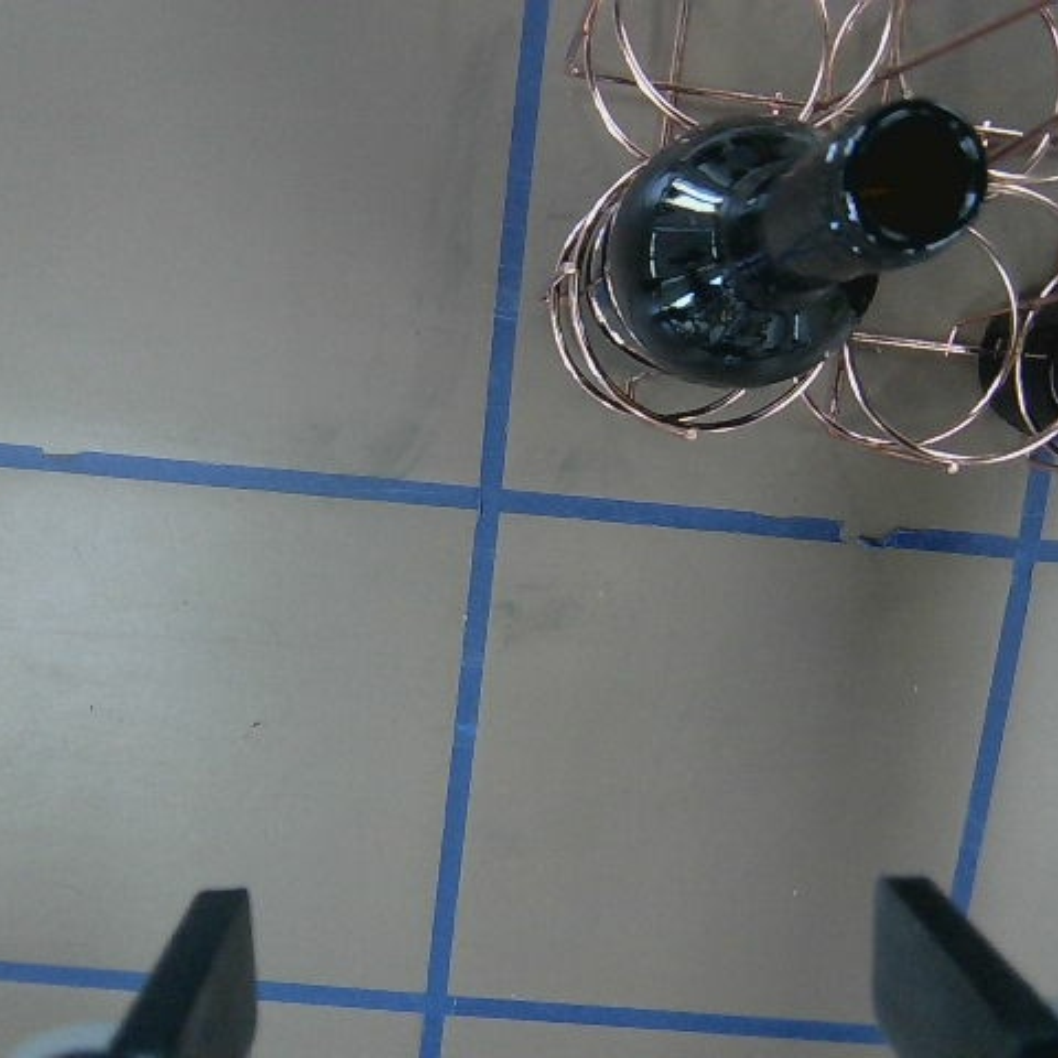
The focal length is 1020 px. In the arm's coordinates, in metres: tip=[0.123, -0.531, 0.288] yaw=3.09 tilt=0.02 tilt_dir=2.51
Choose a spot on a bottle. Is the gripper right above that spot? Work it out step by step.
Bottle: at (757, 230)
Where the gripper would land: (500, 595)
Offset right in the picture ≈ 0.052 m
Offset up in the picture ≈ 0.117 m
Picture right, in the arm's axes = (cos(yaw), sin(yaw)) = (cos(3.09), sin(3.09)) = (-0.999, 0.052)
Picture up, in the arm's axes = (-sin(yaw), cos(yaw)) = (-0.052, -0.999)
Move = offset right × picture right + offset up × picture up = 0.052 × (-0.999, 0.052) + 0.117 × (-0.052, -0.999) = (-0.058, -0.114) m
Target = tip + move = (0.123, -0.531) + (-0.058, -0.114) = (0.065, -0.645) m
Distance to move = √((-0.058)² + (-0.114)²) = 0.128 m
Lined up (within 0.02 m)? 0.128 ≥ 0.02, so no
